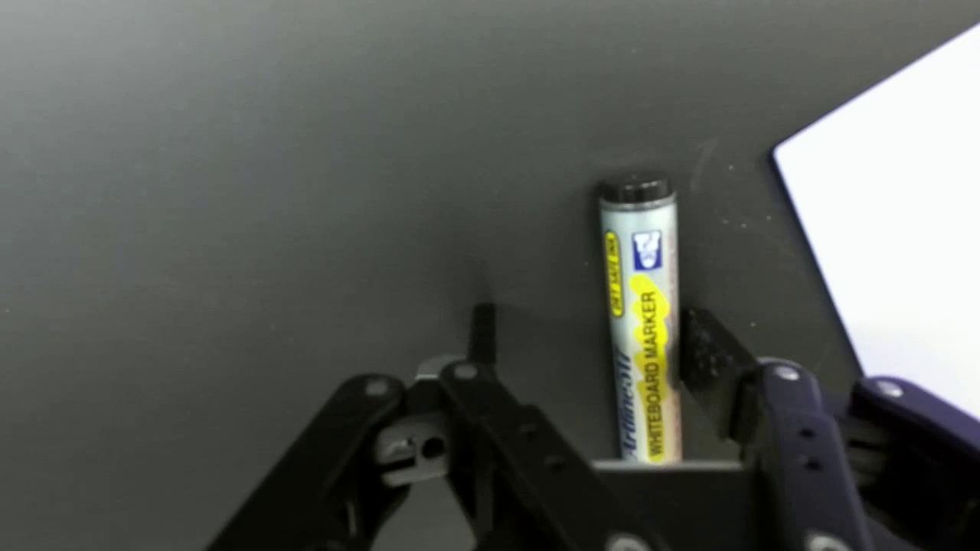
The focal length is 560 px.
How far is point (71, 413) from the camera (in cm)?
17.3
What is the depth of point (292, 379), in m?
0.172
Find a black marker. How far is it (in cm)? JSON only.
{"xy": [647, 328], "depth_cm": 15.0}
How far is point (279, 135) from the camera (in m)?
0.146
